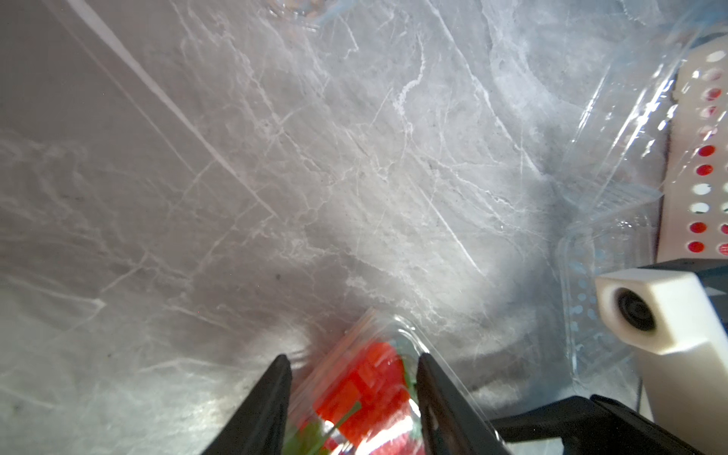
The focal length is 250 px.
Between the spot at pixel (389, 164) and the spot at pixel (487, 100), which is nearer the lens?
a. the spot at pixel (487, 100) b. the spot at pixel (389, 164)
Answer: b
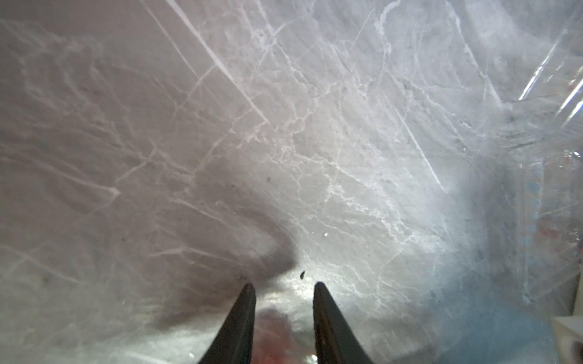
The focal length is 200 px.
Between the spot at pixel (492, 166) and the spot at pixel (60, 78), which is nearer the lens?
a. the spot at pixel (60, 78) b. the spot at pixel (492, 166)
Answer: a
